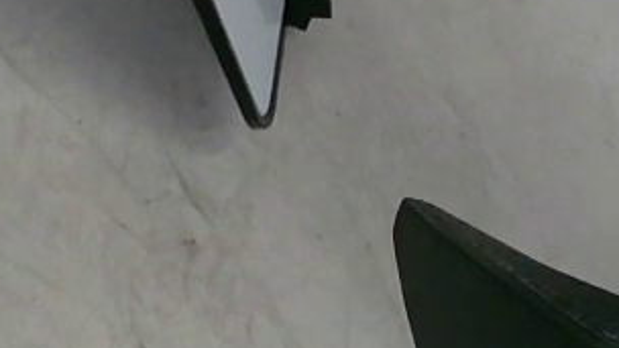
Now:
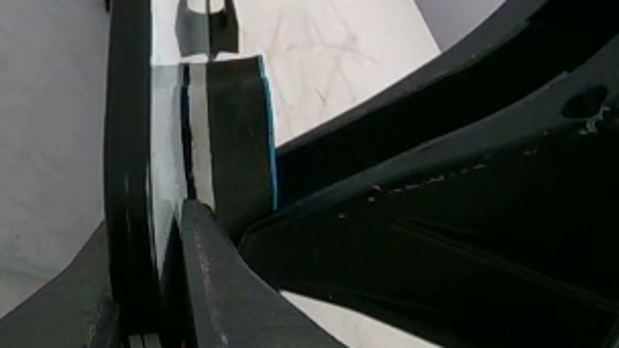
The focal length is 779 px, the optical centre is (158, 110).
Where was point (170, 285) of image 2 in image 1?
on the gripper
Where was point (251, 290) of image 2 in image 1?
on the gripper
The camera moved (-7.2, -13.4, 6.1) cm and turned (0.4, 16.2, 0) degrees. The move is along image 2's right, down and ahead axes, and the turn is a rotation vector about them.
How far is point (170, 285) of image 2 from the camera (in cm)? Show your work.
Same point in image 1: it moves with the camera, so can't triangulate
Depth by eye ≈ 10.7 cm
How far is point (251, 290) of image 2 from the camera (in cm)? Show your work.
Same point in image 1: it moves with the camera, so can't triangulate
Depth by eye ≈ 9.5 cm
